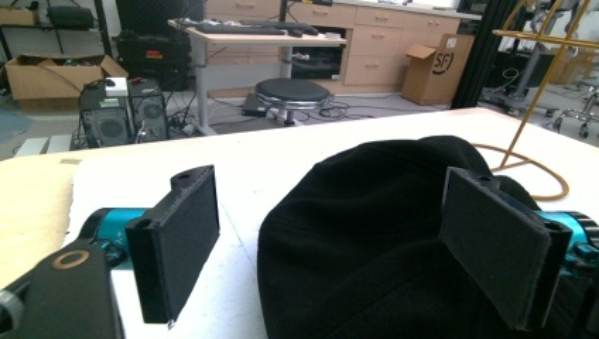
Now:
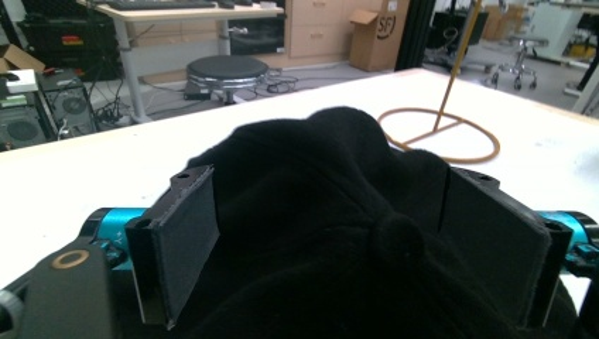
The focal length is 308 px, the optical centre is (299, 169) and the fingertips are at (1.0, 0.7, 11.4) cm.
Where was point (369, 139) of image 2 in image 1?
[473, 163]
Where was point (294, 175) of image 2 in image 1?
[422, 183]
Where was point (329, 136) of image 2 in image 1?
[452, 154]
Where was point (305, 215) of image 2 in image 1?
[430, 211]
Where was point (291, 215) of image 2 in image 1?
[418, 210]
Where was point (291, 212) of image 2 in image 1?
[418, 208]
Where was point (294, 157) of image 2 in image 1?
[422, 170]
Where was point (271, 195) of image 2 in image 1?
[403, 195]
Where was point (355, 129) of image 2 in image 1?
[465, 152]
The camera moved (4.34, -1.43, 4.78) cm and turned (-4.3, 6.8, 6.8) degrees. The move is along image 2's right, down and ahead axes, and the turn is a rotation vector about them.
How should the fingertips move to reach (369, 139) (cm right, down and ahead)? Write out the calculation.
Same point in image 1: (473, 163)
Lens distortion: small
Corrected for the turn = (473, 163) rotated by (4.3, -6.8, -6.8) degrees = (425, 123)
Parallax in x = 425 - 369 = 56 px
Pixels from centre = 425 - 299 = 126 px
Depth = (focal length * move right - pixels from centre * move ahead) / parallax = (308 * 4.34 - 126 * 4.78) / 56 = (1336.72 - 602.28) / 56 = 734.44 / 56 = 13.1 cm
Right of the camera = (x - centre x) * depth / focal length = (369 - 299) * 13.1 / 308 = 3.0 cm
Down from the camera = (y - centre y) * depth / focal length = (139 - 169) * 13.1 / 308 = -1.3 cm
Offset = (right, down, depth) - fingertips = (3.0, -1.3, 13.1) - (1.0, 0.7, 11.4) = (2.0, -2.0, 1.7) cm
Would the fingertips close on that exact spot? no
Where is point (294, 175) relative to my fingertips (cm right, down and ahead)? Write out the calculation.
Same point in image 1: (422, 183)
Lens distortion: small
Corrected for the turn = (422, 183) rotated by (4.3, -6.8, -6.8) degrees = (381, 148)
Parallax in x = 381 - 294 = 87 px
Pixels from centre = 381 - 299 = 82 px
Depth = (focal length * move right - pixels from centre * move ahead) / parallax = (308 * 4.34 - 82 * 4.78) / 87 = (1336.72 - 391.96) / 87 = 944.76 / 87 = 10.9 cm
Right of the camera = (x - centre x) * depth / focal length = (294 - 299) * 10.9 / 308 = -0.2 cm
Down from the camera = (y - centre y) * depth / focal length = (175 - 169) * 10.9 / 308 = 0.2 cm
Offset = (right, down, depth) - fingertips = (-0.2, 0.2, 10.9) - (1.0, 0.7, 11.4) = (-1.2, -0.5, -0.5) cm
Would the fingertips close on that exact spot? yes
